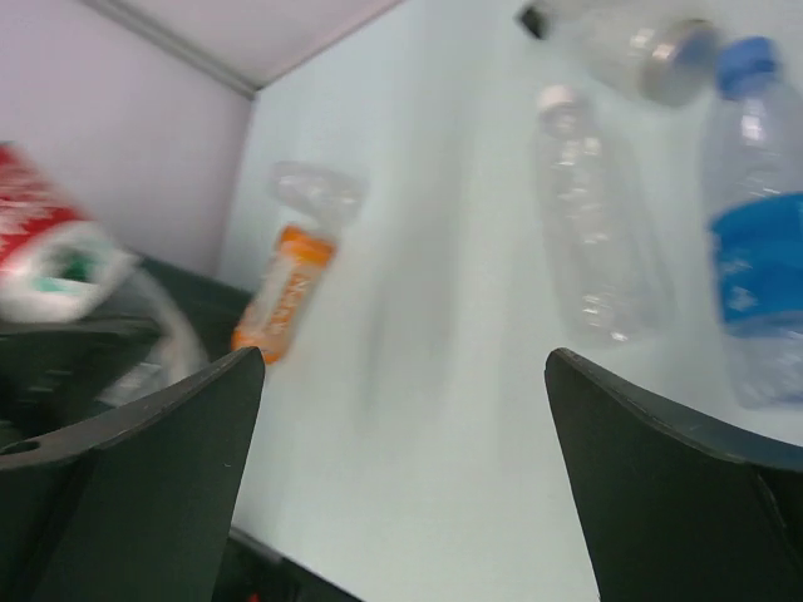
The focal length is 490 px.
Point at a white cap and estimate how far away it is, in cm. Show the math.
Location: (556, 94)
Edges: (537, 101), (573, 91)
Apparent size = √((573 - 537)² + (101 - 91)²) = 37 px
Physical size ≈ 2.9 cm
Distance = focal length · physical size / apparent size = 490 · 2.9 / 37 = 38.4 cm
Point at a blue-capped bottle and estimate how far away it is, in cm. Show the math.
Location: (754, 141)
Edges: (752, 38), (752, 405)
Apparent size = 405 - 38 = 367 px
Physical size ≈ 22.3 cm
Distance = focal length · physical size / apparent size = 490 · 22.3 / 367 = 29.8 cm
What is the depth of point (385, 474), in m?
0.470
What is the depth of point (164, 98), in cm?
82.5
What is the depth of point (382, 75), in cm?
63.7
